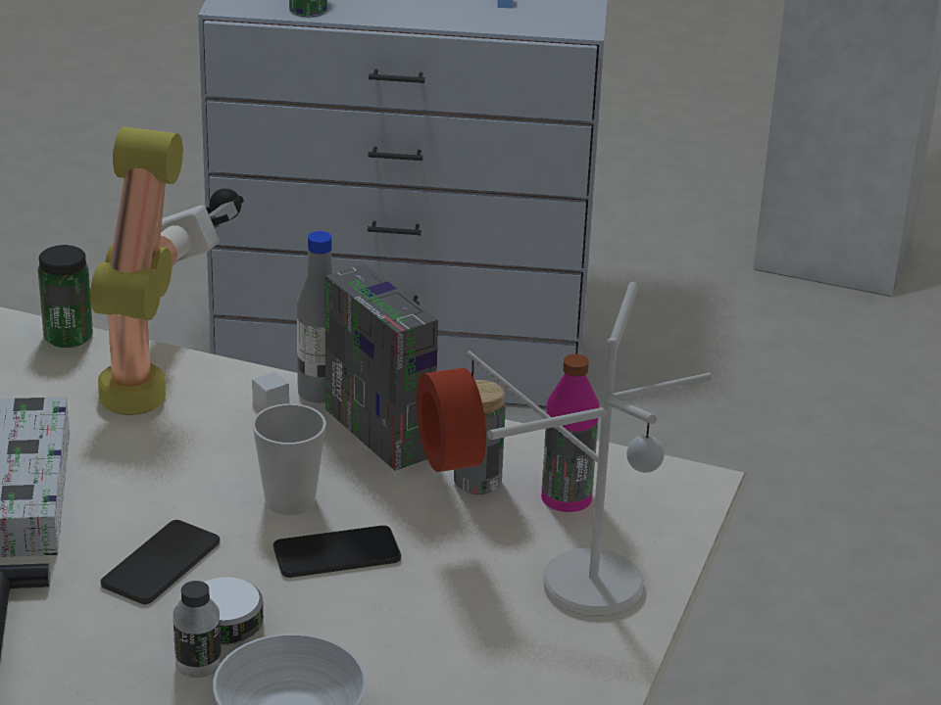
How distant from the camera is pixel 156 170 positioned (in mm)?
2640

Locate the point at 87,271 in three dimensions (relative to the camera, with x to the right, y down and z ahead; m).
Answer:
(-0.512, -0.108, 2.810)

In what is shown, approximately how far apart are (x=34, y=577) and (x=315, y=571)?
0.318 meters

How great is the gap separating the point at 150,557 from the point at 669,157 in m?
3.241

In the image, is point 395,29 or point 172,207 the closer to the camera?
point 395,29

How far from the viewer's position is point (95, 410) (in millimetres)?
2715

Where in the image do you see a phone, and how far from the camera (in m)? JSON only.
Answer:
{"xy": [160, 561], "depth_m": 2.433}

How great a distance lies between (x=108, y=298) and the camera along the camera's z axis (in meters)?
2.630

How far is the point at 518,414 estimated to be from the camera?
4.392 metres

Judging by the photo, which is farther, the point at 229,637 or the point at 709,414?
the point at 709,414

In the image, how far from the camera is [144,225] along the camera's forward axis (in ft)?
8.667

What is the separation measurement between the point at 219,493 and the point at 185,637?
0.348 m

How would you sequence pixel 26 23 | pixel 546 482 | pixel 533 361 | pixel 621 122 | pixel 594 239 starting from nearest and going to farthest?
pixel 546 482
pixel 533 361
pixel 594 239
pixel 621 122
pixel 26 23

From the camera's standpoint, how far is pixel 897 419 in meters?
4.424

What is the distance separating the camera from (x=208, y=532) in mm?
2485

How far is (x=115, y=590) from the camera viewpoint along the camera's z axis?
2.389 m

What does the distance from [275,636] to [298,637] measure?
24mm

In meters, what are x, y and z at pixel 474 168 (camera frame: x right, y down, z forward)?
(0.009, -0.362, 4.133)

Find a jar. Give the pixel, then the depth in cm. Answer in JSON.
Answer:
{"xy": [65, 296], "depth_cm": 279.6}
